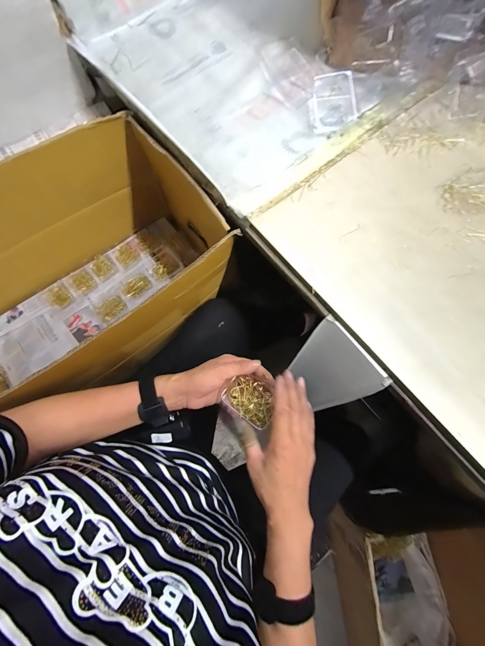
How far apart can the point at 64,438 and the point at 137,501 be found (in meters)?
0.144

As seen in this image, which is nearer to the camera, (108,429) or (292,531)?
(292,531)

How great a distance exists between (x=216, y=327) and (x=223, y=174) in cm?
26.8

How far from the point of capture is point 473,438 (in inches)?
13.44

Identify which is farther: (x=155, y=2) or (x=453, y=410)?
(x=155, y=2)

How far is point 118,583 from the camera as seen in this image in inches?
8.24

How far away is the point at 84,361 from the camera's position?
1.394 ft

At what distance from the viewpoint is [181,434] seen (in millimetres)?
420

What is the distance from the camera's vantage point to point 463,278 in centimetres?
39.5

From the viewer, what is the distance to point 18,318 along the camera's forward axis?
706 mm

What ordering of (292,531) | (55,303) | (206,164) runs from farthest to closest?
(55,303) → (206,164) → (292,531)

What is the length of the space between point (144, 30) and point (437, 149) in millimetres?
600

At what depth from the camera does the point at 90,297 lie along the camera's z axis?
73.1 centimetres

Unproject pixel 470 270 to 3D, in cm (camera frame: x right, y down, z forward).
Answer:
(32.4, -7.5, 39.7)

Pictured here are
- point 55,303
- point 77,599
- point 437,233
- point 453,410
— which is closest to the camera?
point 77,599

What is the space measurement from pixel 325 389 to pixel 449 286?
0.747 ft

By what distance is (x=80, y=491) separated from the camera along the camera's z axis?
0.249m

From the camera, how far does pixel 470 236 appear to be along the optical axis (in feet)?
1.360

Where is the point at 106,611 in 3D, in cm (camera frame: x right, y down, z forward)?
(-9.3, 19.7, 19.1)

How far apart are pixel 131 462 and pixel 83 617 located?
0.491 ft

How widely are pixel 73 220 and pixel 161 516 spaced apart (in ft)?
2.133

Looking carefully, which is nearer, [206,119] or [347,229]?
[347,229]

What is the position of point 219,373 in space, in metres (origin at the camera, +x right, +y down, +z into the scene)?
(-0.032, 0.070, 0.385)
